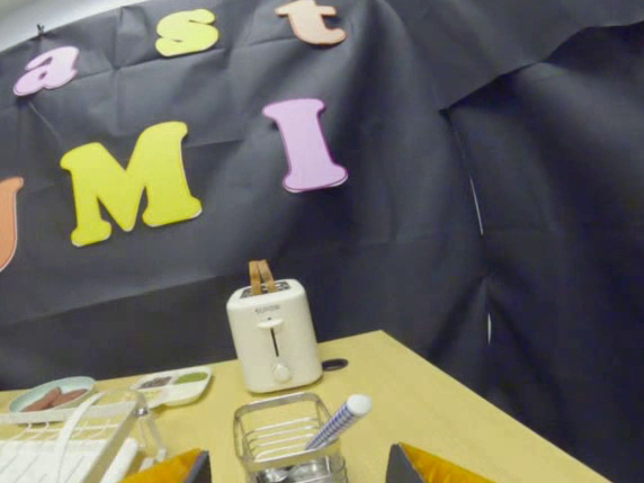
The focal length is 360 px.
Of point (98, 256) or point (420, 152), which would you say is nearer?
point (98, 256)

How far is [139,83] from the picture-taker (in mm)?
846

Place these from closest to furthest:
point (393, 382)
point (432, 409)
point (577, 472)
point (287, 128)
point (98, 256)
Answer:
point (577, 472)
point (432, 409)
point (393, 382)
point (98, 256)
point (287, 128)

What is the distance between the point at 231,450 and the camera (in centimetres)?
31.9

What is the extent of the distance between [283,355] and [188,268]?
16.94 inches

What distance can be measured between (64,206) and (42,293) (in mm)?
262

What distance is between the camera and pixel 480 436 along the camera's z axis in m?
0.290

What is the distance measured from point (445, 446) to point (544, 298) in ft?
1.879

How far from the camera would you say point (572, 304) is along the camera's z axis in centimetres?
61.3

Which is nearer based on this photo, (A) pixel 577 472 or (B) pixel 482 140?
(A) pixel 577 472

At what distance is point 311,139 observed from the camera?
0.920 metres

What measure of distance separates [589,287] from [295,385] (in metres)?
0.599

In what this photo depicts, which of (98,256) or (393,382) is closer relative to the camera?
(393,382)

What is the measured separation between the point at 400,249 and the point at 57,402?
0.882m

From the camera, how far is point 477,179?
2.951ft

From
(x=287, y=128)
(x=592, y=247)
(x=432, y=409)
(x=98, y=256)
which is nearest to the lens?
(x=432, y=409)

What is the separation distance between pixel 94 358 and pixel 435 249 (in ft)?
3.036

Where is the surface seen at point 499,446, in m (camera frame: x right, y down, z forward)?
(0.177, 0.211, 0.262)

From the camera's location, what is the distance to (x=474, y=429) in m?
0.305

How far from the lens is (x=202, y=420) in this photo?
1.352 feet

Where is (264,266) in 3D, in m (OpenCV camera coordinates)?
(-0.096, 0.046, 0.599)

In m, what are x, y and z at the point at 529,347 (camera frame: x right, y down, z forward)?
(0.514, 0.265, 0.744)

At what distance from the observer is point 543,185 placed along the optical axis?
671 mm
